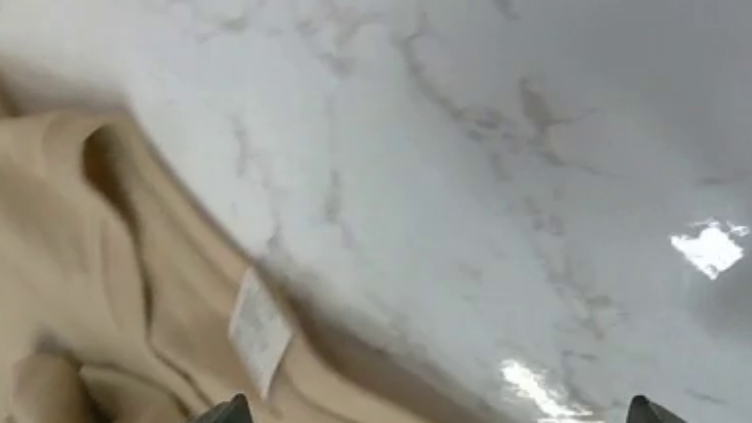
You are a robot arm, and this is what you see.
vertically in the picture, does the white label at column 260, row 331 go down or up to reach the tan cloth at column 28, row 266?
up
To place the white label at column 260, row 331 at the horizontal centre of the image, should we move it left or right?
right
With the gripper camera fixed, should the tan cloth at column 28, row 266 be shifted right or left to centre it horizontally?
right
